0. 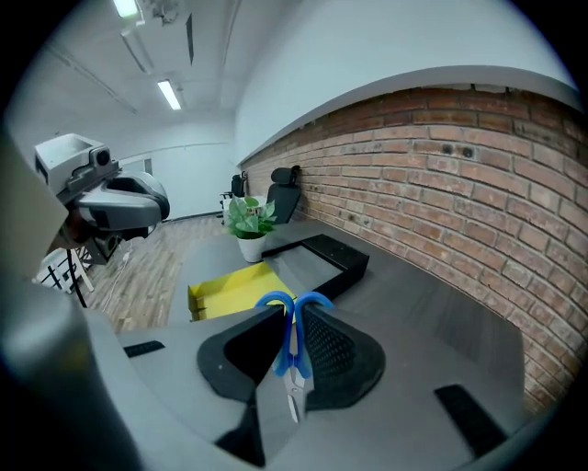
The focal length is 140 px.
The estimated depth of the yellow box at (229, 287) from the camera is 355 mm.
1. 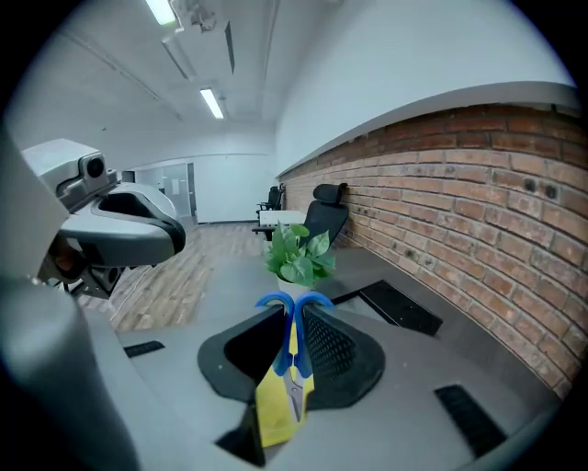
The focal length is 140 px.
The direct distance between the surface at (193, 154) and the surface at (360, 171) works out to 4536 mm.
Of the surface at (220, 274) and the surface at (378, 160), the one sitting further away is the surface at (378, 160).
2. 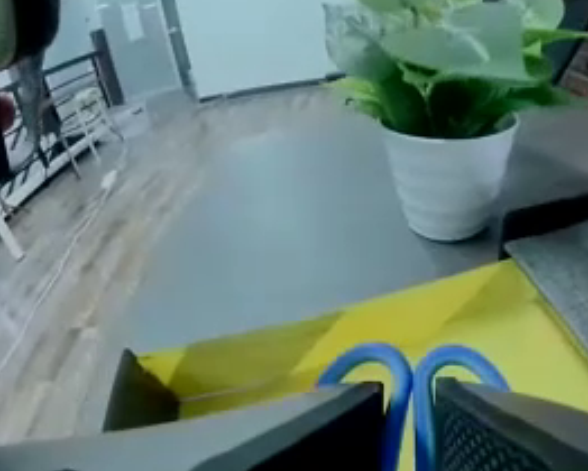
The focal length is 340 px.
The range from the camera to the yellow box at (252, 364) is 194 mm.
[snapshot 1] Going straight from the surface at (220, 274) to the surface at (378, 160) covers 945 mm.
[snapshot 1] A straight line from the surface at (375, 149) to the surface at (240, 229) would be 3500 mm long.
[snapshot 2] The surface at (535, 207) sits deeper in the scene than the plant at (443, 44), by 30 mm.
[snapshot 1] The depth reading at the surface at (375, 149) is 641 mm.
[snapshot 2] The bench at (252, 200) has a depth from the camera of 392 mm.
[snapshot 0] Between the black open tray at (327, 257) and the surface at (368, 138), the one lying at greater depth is the surface at (368, 138).
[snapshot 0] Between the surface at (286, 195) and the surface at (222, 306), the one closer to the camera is the surface at (222, 306).
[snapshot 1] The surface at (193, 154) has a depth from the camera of 3062 mm.
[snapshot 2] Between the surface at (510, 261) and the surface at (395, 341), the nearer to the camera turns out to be the surface at (510, 261).
